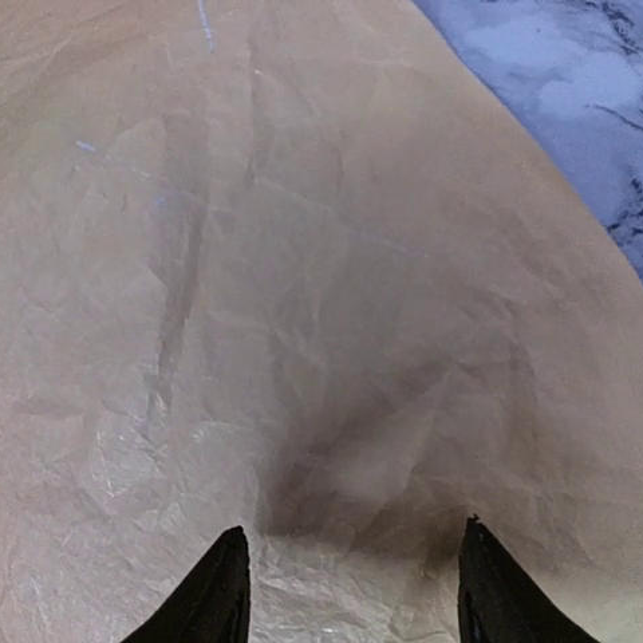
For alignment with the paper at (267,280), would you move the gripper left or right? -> Should be left.
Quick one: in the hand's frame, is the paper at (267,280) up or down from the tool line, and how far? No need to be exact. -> Go 5 cm up.
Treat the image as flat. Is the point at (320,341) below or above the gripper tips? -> The point at (320,341) appears above the gripper tips in the image.
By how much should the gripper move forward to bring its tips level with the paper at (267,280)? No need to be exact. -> Around 3 cm to go.
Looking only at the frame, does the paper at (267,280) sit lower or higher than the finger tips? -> The paper at (267,280) is higher in the frame.
